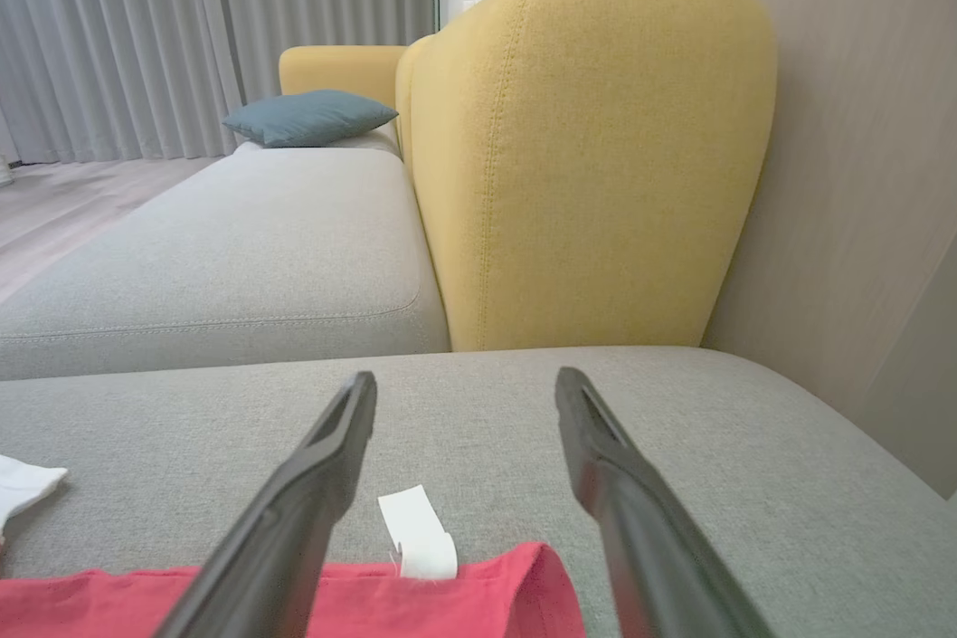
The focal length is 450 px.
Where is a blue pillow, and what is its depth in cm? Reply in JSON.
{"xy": [306, 116], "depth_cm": 142.9}
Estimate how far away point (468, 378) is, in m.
0.35
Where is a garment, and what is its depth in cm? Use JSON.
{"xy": [60, 601], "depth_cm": 17.9}
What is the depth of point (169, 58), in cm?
291.0
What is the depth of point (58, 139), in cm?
304.3
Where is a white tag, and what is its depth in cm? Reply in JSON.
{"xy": [418, 530], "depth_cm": 22.0}
